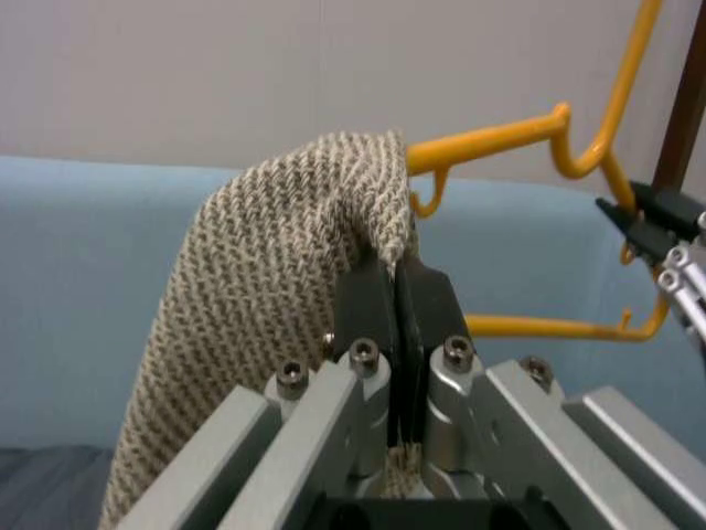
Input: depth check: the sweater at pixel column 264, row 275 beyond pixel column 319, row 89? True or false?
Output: False
